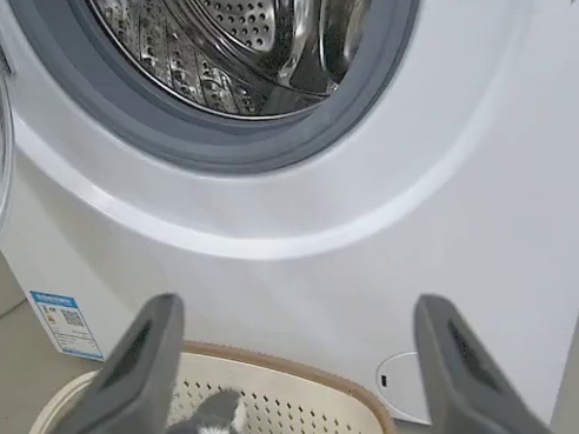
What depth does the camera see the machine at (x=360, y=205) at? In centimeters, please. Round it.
49 cm.
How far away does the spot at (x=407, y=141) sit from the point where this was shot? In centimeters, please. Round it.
44 cm.
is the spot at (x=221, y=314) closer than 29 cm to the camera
No.
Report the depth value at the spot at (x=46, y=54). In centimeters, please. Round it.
52 cm.
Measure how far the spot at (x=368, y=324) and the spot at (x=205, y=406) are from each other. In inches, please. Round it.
7 in.
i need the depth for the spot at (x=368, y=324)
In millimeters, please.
537 mm.
